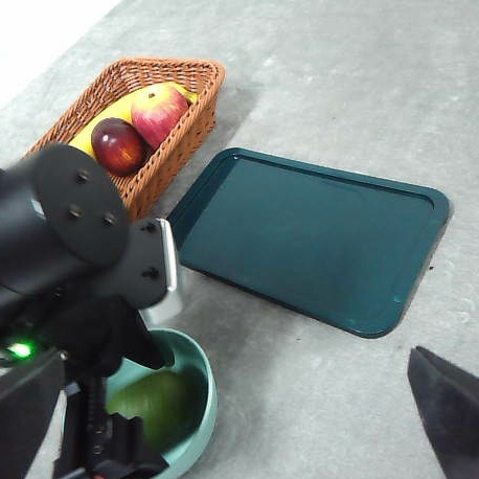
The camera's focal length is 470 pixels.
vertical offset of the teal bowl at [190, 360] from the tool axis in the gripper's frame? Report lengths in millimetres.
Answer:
down by 144
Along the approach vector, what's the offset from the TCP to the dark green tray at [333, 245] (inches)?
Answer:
12.2
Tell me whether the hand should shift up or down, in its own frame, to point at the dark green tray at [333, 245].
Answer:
down
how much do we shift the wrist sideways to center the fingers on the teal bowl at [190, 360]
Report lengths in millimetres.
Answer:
left by 35
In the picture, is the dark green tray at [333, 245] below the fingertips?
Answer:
no
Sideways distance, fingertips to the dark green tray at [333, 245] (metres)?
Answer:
right by 0.092
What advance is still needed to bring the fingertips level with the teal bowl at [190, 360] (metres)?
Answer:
0.211
